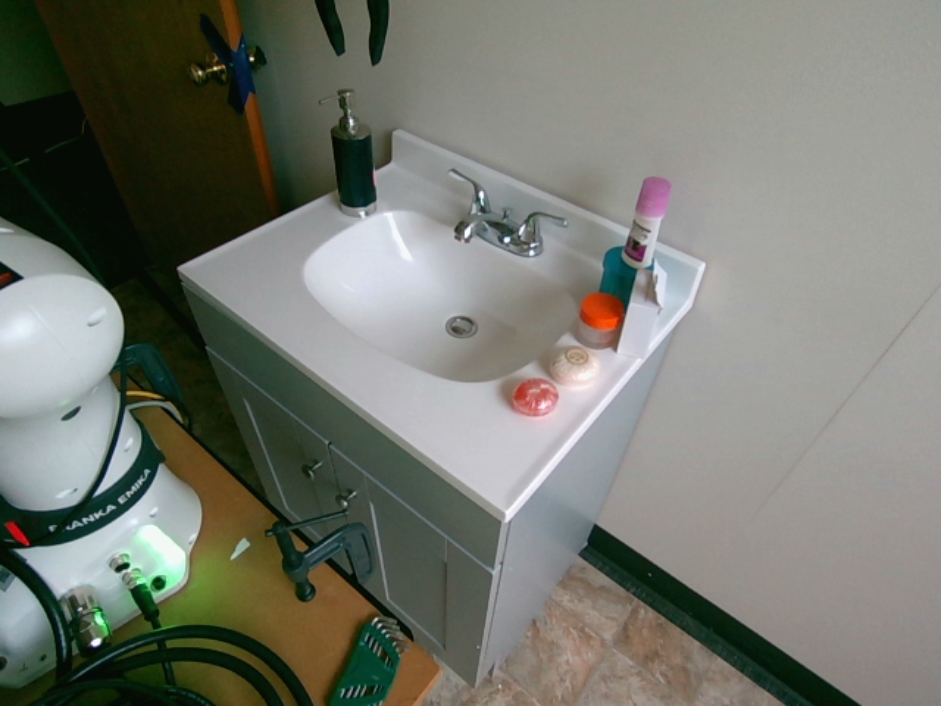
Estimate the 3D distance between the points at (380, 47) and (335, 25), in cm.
7.7
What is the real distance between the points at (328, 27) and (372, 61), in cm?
7.9
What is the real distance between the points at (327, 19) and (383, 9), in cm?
9.5
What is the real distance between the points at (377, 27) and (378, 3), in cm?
3.2
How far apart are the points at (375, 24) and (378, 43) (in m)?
0.029
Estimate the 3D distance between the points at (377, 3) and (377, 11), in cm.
0.9
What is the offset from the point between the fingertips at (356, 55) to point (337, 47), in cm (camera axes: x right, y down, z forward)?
-3.0, -1.3, 0.4
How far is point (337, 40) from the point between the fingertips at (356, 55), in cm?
3.5
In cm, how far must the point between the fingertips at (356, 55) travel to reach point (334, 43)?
3.6
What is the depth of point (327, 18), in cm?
84.3
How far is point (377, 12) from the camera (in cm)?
80.2
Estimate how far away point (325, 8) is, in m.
0.833
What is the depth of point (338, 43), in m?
0.880
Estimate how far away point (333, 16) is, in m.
0.847
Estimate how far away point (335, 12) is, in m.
0.849
